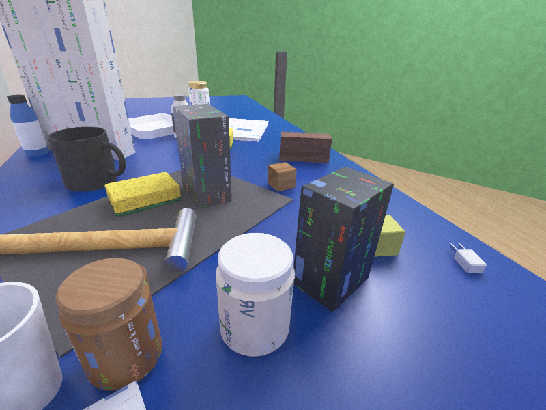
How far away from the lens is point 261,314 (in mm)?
241

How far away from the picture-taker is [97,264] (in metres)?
0.236

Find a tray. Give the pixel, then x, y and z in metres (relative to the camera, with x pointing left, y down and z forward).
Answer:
[151, 124], at (0.381, -0.251, 0.918)

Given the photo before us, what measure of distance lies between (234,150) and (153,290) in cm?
48.2

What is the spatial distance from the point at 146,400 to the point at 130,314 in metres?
0.080

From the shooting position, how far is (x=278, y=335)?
0.872 feet

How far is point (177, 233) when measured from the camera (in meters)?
0.387

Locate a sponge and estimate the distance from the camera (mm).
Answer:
(142, 193), 469 mm

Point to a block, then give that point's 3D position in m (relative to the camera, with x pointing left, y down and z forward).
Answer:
[305, 147], at (-0.076, -0.135, 0.686)

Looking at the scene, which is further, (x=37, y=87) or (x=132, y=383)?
(x=37, y=87)

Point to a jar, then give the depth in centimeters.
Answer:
(110, 322), 20.8 centimeters

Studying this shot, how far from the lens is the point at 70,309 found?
0.197 meters

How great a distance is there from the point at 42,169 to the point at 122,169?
0.212 m

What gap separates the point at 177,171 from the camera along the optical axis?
2.041 feet

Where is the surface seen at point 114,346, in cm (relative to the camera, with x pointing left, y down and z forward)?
(11.6, 10.3, 21.5)

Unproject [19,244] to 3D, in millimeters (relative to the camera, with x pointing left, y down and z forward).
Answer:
(315, 50, 365)

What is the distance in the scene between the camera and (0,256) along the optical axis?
373 millimetres

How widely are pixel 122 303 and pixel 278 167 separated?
1.319 ft

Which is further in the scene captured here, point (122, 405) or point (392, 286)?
point (392, 286)

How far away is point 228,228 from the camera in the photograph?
447 mm

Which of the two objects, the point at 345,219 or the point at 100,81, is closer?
the point at 345,219
